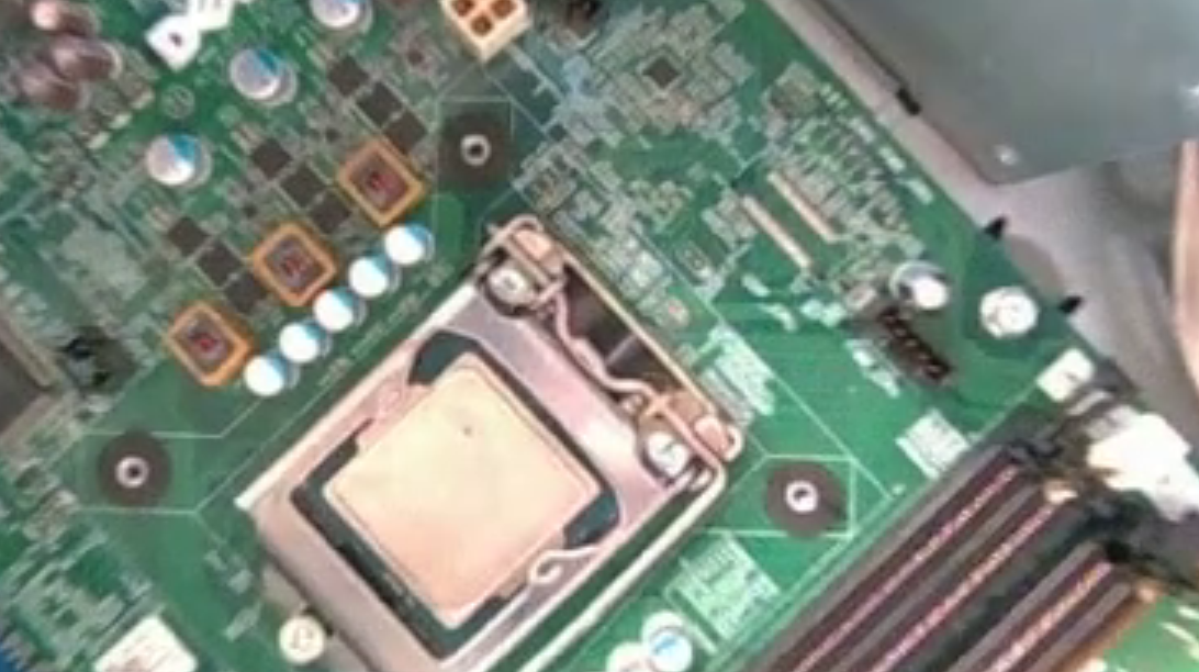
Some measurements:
please estimate depth for the cpu
Round it. Say it as you would aloud.
twenty centimetres
The cpu: how wide? Round it. Say it as you would aloud.
three centimetres
What depth would a depth sensor at the camera report for the green motherboard? Round it. Say it as you would aloud.
twenty-one centimetres
